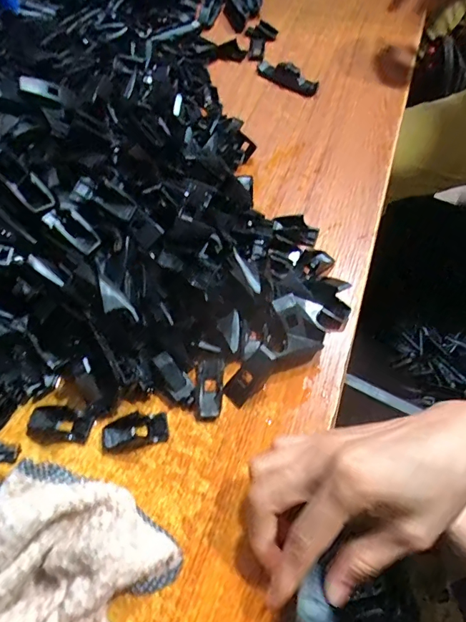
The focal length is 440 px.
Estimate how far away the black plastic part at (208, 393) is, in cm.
29.9
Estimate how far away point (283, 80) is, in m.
0.476
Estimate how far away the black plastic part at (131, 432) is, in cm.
28.6
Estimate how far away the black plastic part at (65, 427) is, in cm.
28.9
